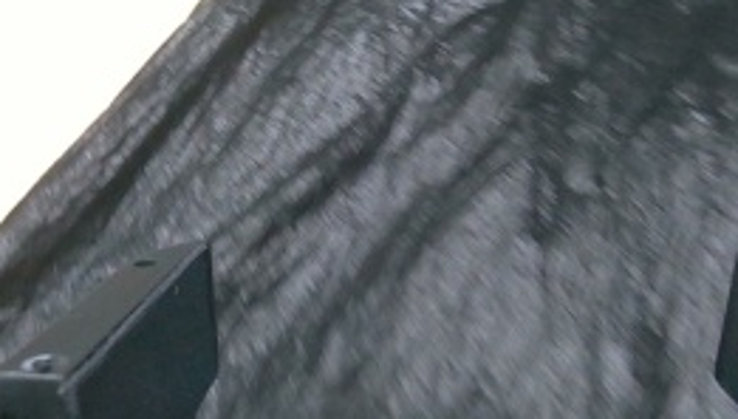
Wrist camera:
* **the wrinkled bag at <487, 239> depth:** 17.9cm
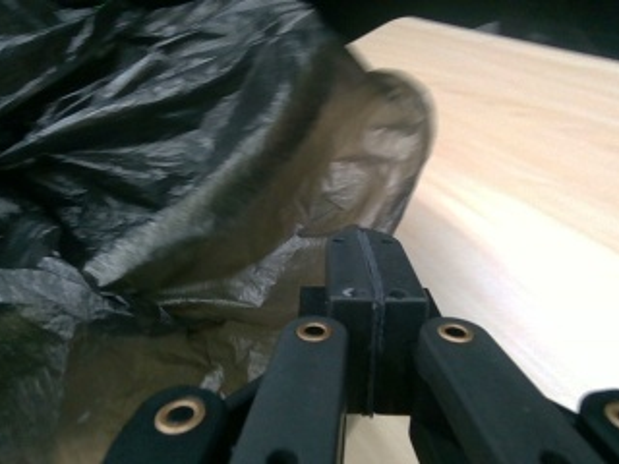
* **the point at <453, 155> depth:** 38.2cm
